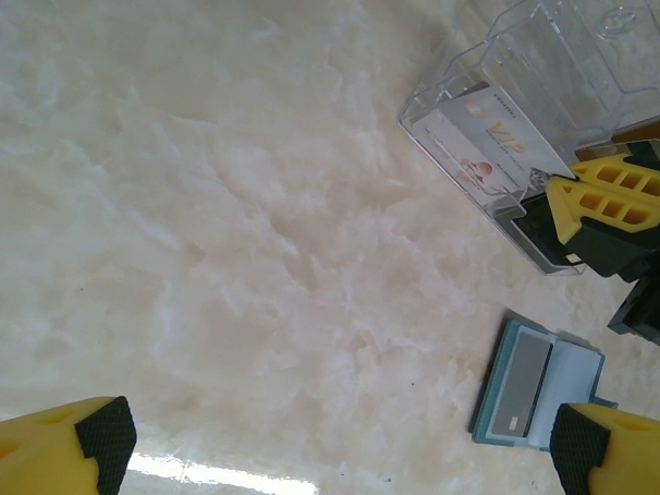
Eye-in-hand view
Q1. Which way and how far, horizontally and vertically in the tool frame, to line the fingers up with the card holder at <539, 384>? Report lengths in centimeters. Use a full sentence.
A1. Aligning the claw with the card holder at <539, 384> in the gripper's frame takes 17 cm to the right and 18 cm down.

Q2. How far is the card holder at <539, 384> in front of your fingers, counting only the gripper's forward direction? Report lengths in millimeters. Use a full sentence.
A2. Counting only the direction the gripper points, the card holder at <539, 384> is ahead of the jaw tips by 220 mm.

